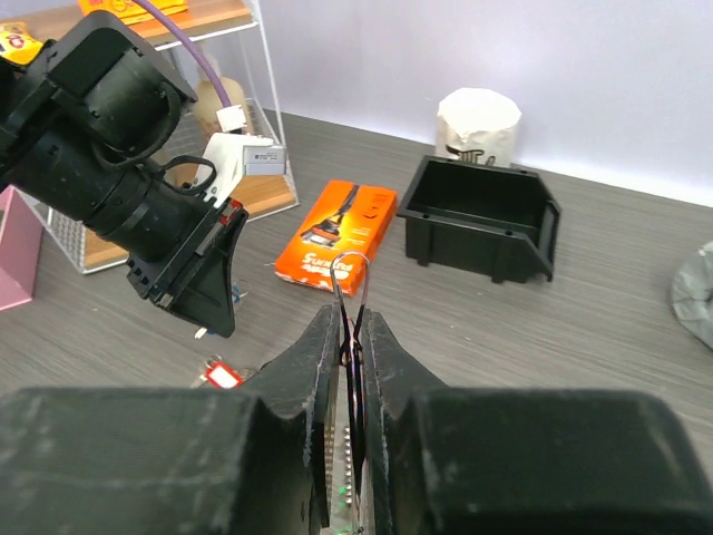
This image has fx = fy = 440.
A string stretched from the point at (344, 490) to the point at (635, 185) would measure fifty-six centimetres.
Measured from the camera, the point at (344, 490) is thirty-five centimetres away.
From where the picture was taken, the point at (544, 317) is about forty-seven centimetres away.
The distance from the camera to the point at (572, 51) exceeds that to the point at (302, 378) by forty-six centimetres.
